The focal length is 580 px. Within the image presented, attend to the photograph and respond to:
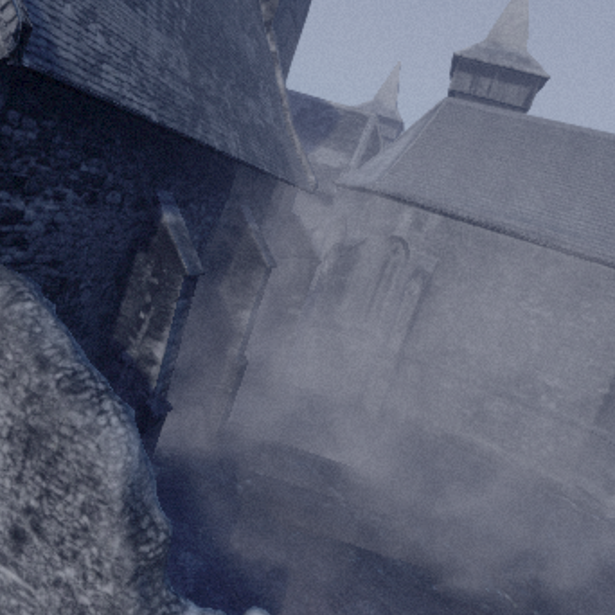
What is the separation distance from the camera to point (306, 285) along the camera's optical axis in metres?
18.7

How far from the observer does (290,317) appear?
18.9 m

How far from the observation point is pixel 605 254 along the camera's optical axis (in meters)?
18.6

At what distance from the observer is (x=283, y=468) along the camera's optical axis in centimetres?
1479

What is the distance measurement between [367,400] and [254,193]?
926 cm

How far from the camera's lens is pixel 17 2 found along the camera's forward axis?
5.11m

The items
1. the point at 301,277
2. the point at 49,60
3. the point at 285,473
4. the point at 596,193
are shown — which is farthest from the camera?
the point at 596,193

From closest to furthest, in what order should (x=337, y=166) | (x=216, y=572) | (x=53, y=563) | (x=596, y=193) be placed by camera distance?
(x=53, y=563), (x=216, y=572), (x=596, y=193), (x=337, y=166)

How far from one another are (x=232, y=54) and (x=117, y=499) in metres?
10.9

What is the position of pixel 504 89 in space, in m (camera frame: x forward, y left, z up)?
(26.78, -9.25, 10.34)

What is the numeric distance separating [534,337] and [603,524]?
597 cm

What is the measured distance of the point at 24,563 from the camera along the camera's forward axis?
20.5 ft

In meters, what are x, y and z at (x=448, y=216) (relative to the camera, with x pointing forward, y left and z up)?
(20.25, -4.96, 3.25)

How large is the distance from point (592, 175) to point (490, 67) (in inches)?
368

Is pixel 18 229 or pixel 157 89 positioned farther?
pixel 157 89

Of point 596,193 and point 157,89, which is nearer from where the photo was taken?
point 157,89

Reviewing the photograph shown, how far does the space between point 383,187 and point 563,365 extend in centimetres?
860

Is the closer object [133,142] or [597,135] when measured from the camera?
[133,142]

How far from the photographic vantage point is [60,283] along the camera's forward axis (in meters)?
7.89

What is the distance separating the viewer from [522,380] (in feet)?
64.9

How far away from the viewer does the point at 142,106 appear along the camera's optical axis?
7.62 m

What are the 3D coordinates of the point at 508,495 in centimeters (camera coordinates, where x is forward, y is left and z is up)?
(1810, -608, -565)

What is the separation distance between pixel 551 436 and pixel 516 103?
51.6 feet
